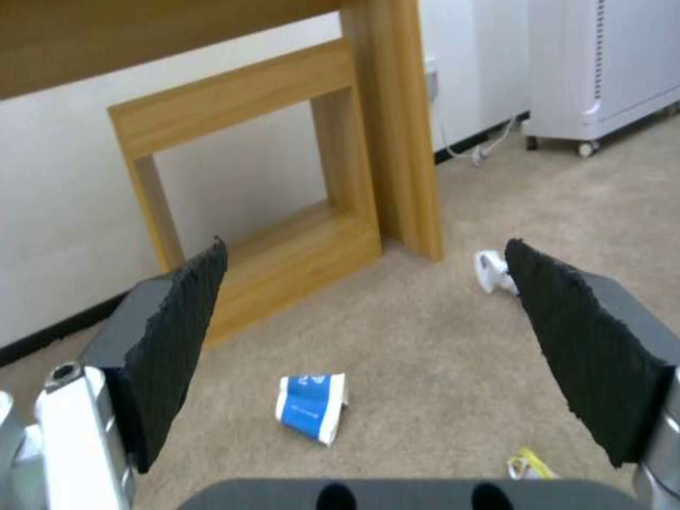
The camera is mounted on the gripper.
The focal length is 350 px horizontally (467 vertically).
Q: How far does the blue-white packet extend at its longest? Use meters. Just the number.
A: 0.11
